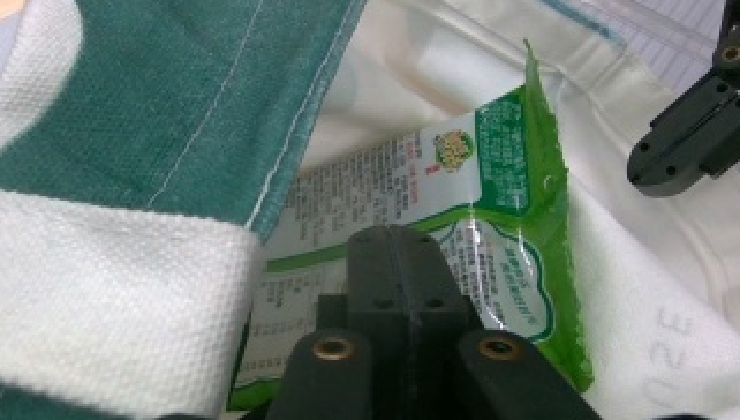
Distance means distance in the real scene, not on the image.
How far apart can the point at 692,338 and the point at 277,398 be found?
13.3cm

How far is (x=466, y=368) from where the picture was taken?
0.226 feet

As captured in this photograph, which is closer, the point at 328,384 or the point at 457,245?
the point at 328,384

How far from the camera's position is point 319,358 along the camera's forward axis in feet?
0.23

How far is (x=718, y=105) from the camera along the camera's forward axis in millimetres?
173

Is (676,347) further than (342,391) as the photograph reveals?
Yes

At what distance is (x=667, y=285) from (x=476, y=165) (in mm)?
71

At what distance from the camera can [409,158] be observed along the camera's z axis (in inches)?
7.83

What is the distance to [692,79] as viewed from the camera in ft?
1.14

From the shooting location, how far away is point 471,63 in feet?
0.73

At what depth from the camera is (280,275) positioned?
0.20m

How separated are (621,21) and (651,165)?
24.0 centimetres

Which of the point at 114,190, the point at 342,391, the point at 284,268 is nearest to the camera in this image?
the point at 342,391

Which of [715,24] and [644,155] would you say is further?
[715,24]

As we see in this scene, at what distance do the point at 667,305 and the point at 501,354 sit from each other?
0.338 ft

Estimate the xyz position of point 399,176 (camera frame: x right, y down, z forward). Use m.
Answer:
(0.011, -0.013, 0.197)

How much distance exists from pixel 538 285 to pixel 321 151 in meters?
0.11

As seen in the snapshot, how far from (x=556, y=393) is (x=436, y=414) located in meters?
0.02

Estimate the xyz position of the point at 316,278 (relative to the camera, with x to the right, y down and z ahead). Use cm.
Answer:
(-2.1, 2.6, 19.2)

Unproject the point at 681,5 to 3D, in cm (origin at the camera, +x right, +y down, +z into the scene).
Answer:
(23.2, -15.2, 39.5)

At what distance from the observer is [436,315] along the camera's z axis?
0.258 ft

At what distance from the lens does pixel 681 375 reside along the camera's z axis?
13.5 cm

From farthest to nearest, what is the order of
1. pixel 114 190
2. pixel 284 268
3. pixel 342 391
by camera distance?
1. pixel 284 268
2. pixel 114 190
3. pixel 342 391
